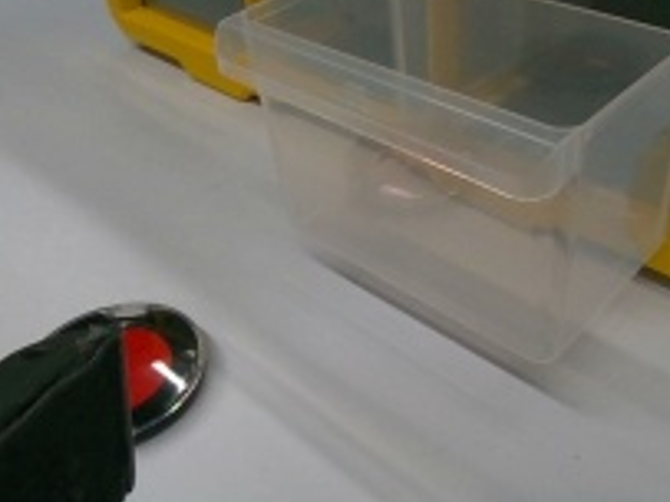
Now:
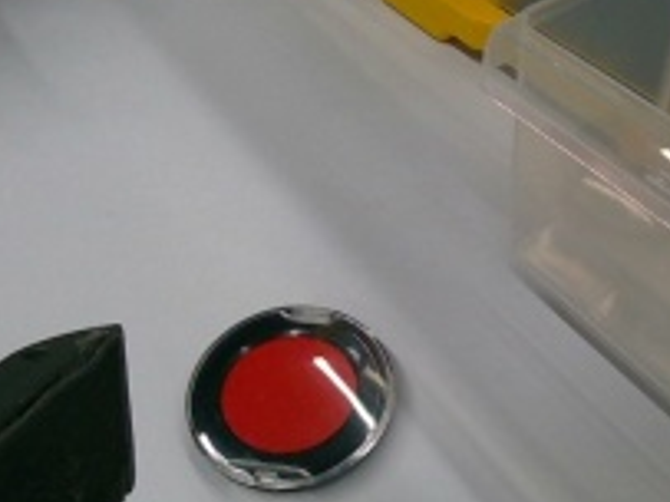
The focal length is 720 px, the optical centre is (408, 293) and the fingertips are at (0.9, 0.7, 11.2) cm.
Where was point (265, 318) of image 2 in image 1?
[89, 318]
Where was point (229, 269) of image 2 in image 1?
[54, 290]
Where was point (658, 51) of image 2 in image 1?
[387, 48]
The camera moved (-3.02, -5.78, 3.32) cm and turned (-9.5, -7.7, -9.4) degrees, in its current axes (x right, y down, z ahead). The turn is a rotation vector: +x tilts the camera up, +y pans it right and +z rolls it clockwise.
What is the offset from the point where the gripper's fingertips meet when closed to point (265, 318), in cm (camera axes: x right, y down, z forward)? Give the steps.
In image 1: (89, 318)
Lens distortion: small
Without the rotation = (89, 318) rotated by (9.5, 7.7, 9.4) degrees = (205, 157)
Disparity in y = 157 - 318 = -161 px
Pixels from centre = 157 - 293 = -136 px
Depth = (focal length * move down - pixels from centre * move ahead) / disparity = (720 * (-5.78) - (-136) * 3.32) / (-161) = (-4161.6 - (-451.52)) / (-161) = -3710.08 / (-161) = 23.0 cm
Right of the camera = (x - centre x) * depth / focal length = (265 - 408) * 23.0 / 720 = -4.6 cm
Down from the camera = (y - centre y) * depth / focal length = (318 - 293) * 23.0 / 720 = 0.8 cm
From the fingertips = (right, down, depth) - fingertips = (-4.6, 0.8, 23.0) - (0.9, 0.7, 11.2) = (-5.5, 0.1, 11.8) cm
Would closing now pinch that exact spot? no
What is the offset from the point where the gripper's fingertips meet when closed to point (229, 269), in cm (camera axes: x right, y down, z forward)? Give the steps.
In image 1: (54, 290)
Lens distortion: small
Without the rotation = (54, 290) rotated by (9.5, 7.7, 9.4) degrees = (176, 125)
Disparity in y = 125 - 269 = -144 px
Pixels from centre = 125 - 293 = -168 px
Depth = (focal length * move down - pixels from centre * move ahead) / disparity = (720 * (-5.78) - (-168) * 3.32) / (-144) = (-4161.6 - (-557.76)) / (-144) = -3603.84 / (-144) = 25.0 cm
Right of the camera = (x - centre x) * depth / focal length = (229 - 408) * 25.0 / 720 = -6.2 cm
Down from the camera = (y - centre y) * depth / focal length = (269 - 293) * 25.0 / 720 = -0.8 cm
From the fingertips = (right, down, depth) - fingertips = (-6.2, -0.8, 25.0) - (0.9, 0.7, 11.2) = (-7.1, -1.5, 13.8) cm
Would closing now pinch that exact spot? no
